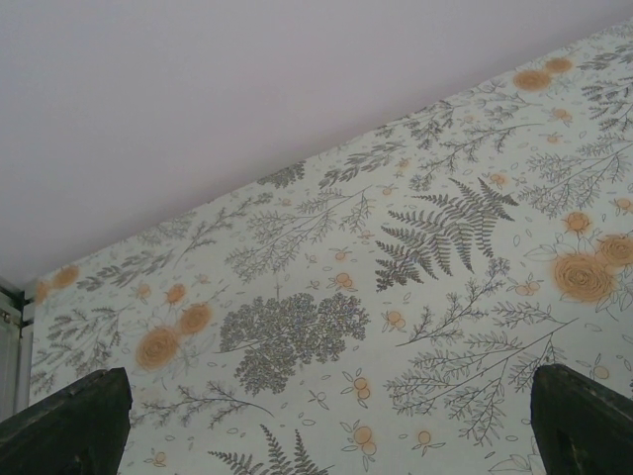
What depth does the camera see the flowered cloth at 453,228 at?
=> It's roughly 39.2 cm from the lens.
For this image, determine the depth of the point at 211,294.
=> Its depth is about 40.6 cm.
Please identify which of the point at 559,305 and the point at 568,400 is nearest the camera.
=> The point at 568,400, I think.
How far back from the lens is the point at 407,403?
=> It's about 31.0 cm away.
What depth would a depth sensor at the camera report for the point at 458,438?
=> Maybe 28.9 cm.
